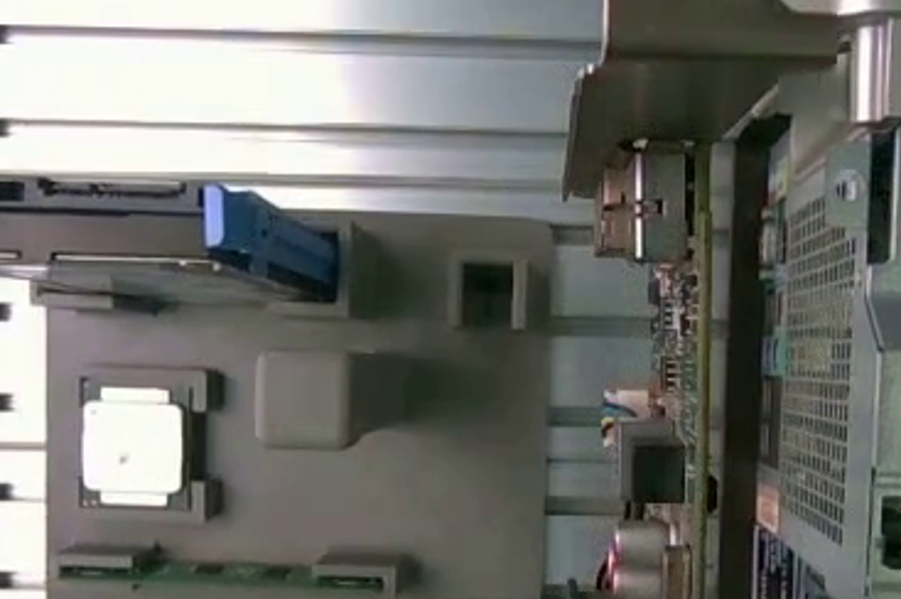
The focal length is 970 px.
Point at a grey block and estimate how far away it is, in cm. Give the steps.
Position in the image: (317, 398)
Edge pixels: (331, 352), (331, 448)
Span in pixels = 448 − 352 = 96 px
Physical span ≈ 2.8 cm
Depth = focal length × physical span / span in pixels = 970 × 2.8 / 96 = 28.3 cm
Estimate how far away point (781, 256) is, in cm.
37.6
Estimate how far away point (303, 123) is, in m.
0.420
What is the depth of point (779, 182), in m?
0.385
